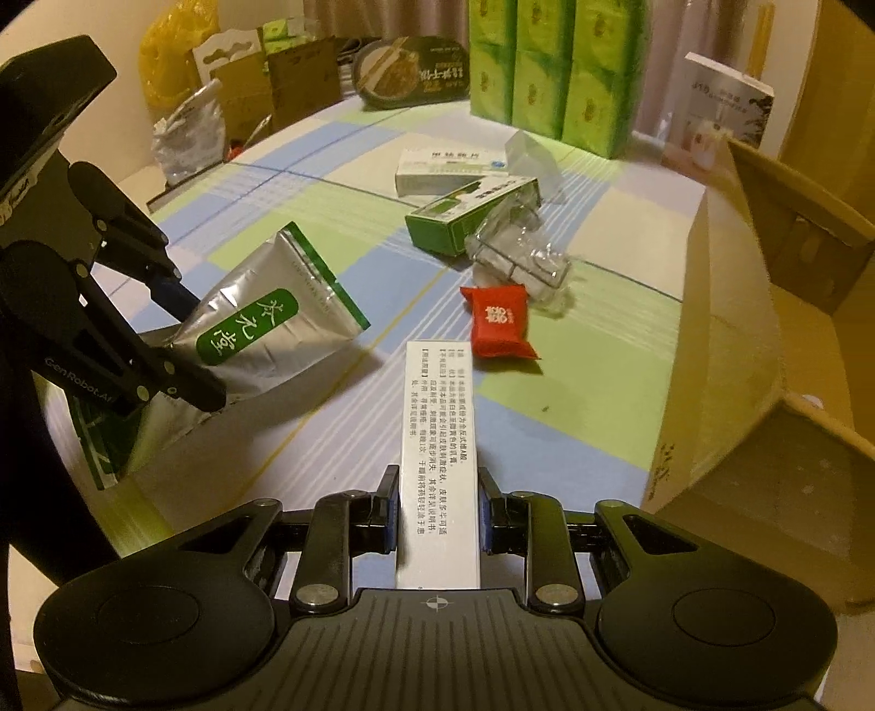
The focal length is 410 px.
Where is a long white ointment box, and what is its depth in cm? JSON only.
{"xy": [438, 438], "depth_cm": 13.2}
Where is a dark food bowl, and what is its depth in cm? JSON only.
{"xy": [416, 71], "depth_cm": 51.9}
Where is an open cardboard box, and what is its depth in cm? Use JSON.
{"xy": [766, 339], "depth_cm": 11.1}
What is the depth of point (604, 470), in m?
0.212
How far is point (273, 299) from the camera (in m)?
0.204
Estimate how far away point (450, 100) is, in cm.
57.1
